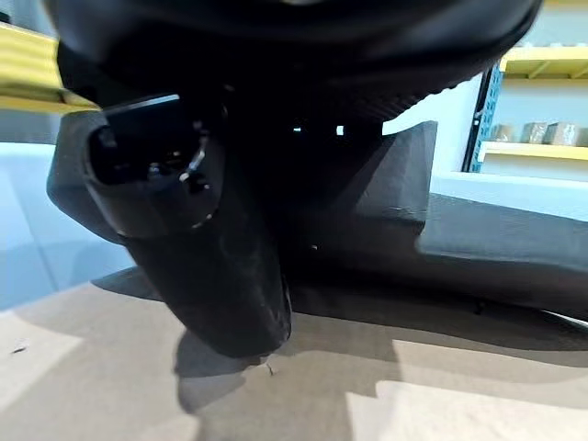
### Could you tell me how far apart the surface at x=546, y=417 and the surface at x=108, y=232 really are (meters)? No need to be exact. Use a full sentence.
The segment joining the surface at x=546, y=417 and the surface at x=108, y=232 has a length of 0.19 m.

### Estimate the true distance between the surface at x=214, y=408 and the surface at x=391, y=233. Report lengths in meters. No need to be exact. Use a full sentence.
The surface at x=391, y=233 lies at a distance from the surface at x=214, y=408 of about 0.09 m.

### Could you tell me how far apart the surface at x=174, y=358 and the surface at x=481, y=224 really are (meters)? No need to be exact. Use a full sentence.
The Euclidean distance from the surface at x=174, y=358 to the surface at x=481, y=224 measures 0.14 m.

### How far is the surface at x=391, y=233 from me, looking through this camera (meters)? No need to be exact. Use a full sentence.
Along the camera's viewing axis, the surface at x=391, y=233 is 0.11 m out.

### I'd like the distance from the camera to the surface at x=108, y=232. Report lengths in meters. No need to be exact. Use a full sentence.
The camera sees the surface at x=108, y=232 at a depth of 0.13 m.

